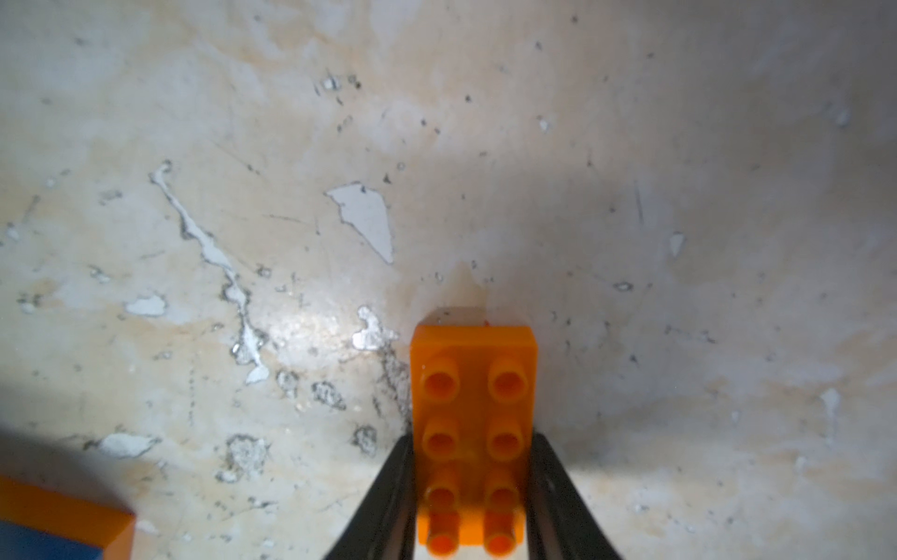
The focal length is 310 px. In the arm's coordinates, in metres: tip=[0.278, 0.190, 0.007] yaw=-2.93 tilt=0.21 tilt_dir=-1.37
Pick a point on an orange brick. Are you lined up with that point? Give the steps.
Orange brick: pixel (471, 364)
Where the gripper would land: (462, 452)
Offset right in the image: about 0.002 m
Offset up in the image: about 0.034 m
Image right, in the arm's axes = (cos(yaw), sin(yaw)) = (cos(-2.93), sin(-2.93)) = (-0.978, -0.210)
Image up, in the arm's axes = (-sin(yaw), cos(yaw)) = (0.210, -0.978)
Move = offset right * image right + offset up * image up = 0.002 * (-0.978, -0.210) + 0.034 * (0.210, -0.978) = (0.005, -0.034) m
Target = tip + move = (0.278, 0.190) + (0.005, -0.034) = (0.283, 0.156) m
Length of the move = sqrt(0.005^2 + (-0.034)^2) = 0.034 m
Lined up (within 0.02 m)? 0.034 >= 0.02, so no
